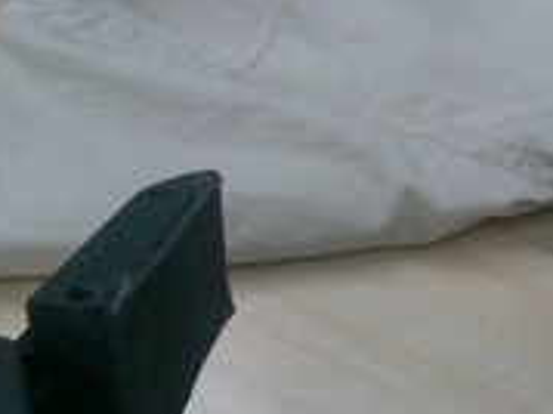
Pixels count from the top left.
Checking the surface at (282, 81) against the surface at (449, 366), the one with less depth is the surface at (449, 366).
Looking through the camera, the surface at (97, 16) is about 217 mm away.
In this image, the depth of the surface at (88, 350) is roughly 67 mm.
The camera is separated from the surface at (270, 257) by 161 mm.
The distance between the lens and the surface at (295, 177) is 167 mm.
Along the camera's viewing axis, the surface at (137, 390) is 71 mm out.
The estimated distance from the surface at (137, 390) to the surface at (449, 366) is 85 mm.
